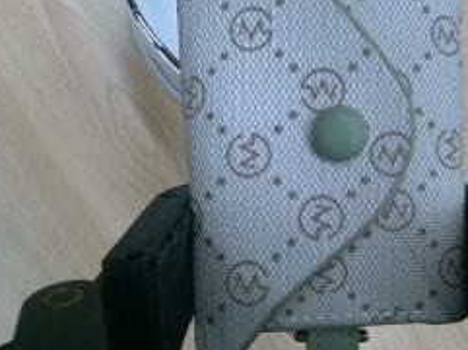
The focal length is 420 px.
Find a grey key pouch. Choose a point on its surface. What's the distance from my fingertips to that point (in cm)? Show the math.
Where the fingertips would meet: pixel (325, 209), depth ~ 11.2 cm
Grey key pouch: pixel (323, 146), depth ~ 8.1 cm
Ahead = object depth - fingertip depth = 8.1 - 11.2 = -3.1 cm
Right of the fingertips ~ -0.3 cm
Down from the fingertips ~ -1.4 cm
Distance = sqrt(ahead**2 + right**2 + down**2) = sqrt((-3.1)**2 + (-0.3)**2 + (-1.4)**2) = 3.4 cm
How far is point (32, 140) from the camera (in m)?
0.220
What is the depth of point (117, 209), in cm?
23.1
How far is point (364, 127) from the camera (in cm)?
8.2
